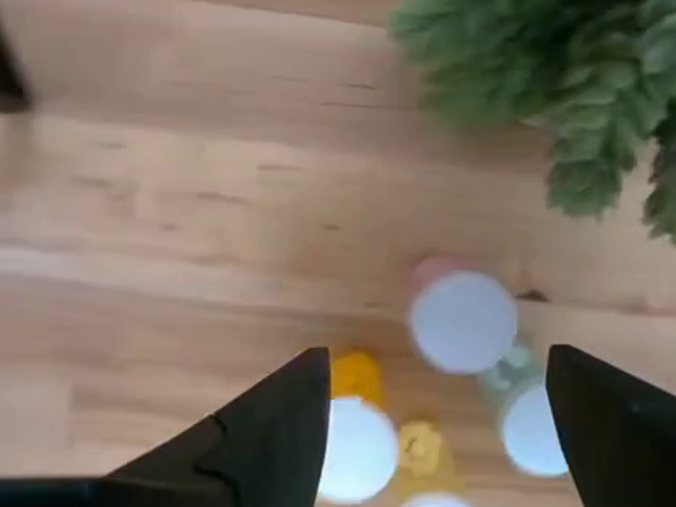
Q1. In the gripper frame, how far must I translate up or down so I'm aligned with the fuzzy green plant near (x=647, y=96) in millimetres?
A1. up 53

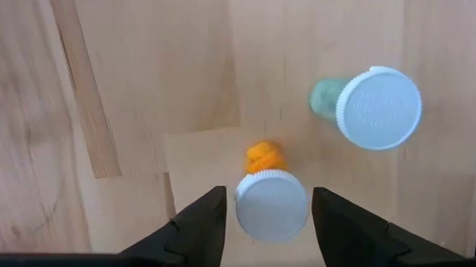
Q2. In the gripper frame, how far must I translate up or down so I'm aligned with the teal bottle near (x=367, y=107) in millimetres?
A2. up 38

